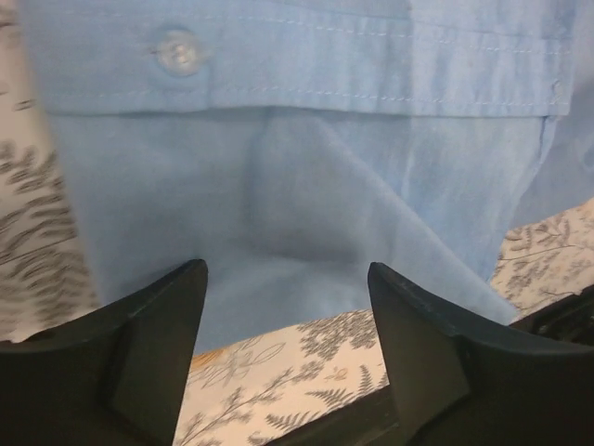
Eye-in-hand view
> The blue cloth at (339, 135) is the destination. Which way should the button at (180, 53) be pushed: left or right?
right
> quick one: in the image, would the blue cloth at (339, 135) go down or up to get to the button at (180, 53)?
up
